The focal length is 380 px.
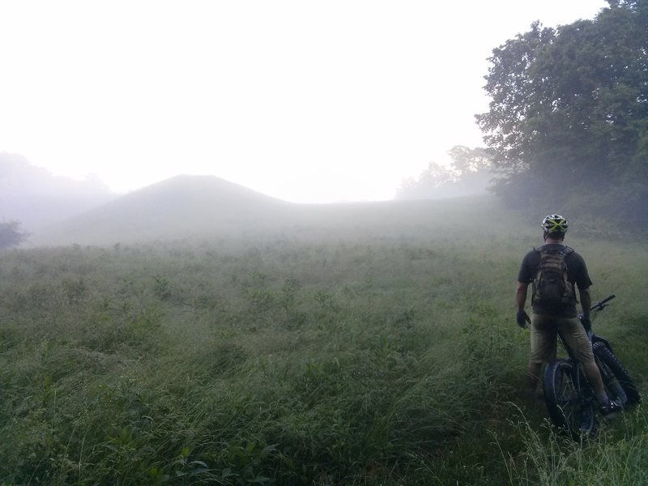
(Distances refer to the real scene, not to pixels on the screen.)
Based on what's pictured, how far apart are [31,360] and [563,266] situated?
644 centimetres

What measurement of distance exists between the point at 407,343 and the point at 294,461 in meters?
2.83

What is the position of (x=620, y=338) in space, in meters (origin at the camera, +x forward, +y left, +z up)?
(6.52, -5.07, -1.63)

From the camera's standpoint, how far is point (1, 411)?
144 inches

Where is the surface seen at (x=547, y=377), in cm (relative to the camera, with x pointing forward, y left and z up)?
(408, -239, -145)

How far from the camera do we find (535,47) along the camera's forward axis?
27703mm

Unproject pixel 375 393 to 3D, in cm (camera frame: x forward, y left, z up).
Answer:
(420, -57, -166)

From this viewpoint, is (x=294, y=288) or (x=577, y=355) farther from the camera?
(x=294, y=288)

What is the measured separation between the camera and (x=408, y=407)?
13.2 feet

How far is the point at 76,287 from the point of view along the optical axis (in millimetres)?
8125

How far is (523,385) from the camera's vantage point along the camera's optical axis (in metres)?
4.93

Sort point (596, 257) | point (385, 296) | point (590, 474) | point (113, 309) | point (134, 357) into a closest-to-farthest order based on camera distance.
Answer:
point (590, 474)
point (134, 357)
point (113, 309)
point (385, 296)
point (596, 257)

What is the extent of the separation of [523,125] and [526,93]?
10.7 ft

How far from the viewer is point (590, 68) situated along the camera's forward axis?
21844mm

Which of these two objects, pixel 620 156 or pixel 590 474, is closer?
pixel 590 474

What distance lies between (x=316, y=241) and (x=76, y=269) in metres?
10.8

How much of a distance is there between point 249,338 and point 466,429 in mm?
3199

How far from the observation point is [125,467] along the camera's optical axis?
2.90m

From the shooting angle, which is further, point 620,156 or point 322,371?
point 620,156

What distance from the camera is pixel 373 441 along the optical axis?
11.9ft

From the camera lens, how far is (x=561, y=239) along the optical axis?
4.51m

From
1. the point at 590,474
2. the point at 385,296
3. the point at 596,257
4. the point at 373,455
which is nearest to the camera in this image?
the point at 590,474

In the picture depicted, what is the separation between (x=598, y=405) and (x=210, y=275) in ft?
30.0
